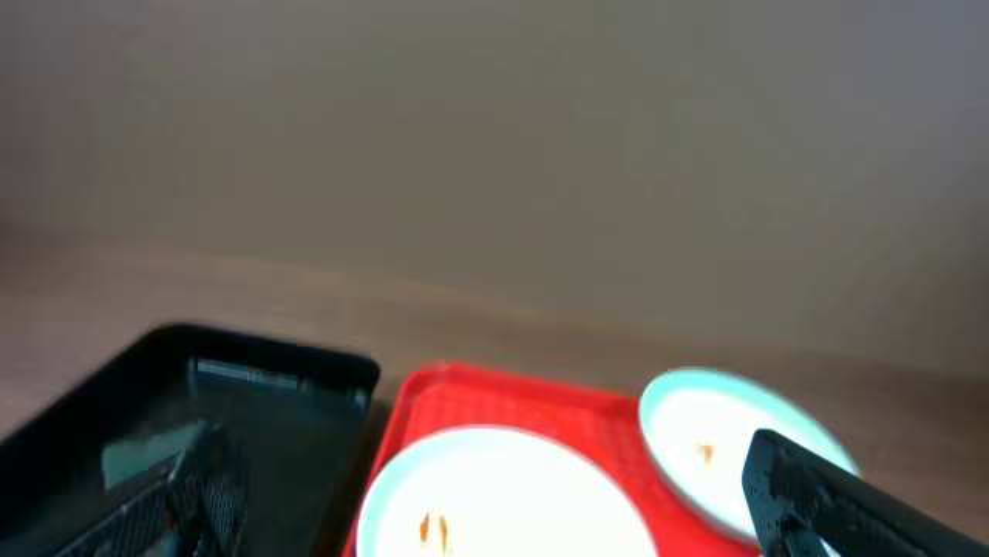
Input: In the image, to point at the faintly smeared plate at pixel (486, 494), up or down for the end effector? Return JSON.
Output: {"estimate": "down"}
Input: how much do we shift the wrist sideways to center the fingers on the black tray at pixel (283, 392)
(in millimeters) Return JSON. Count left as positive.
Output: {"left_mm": 174}
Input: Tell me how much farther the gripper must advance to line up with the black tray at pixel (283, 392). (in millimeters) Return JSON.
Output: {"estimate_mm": 256}
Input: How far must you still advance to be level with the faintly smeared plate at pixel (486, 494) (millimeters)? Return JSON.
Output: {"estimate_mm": 180}
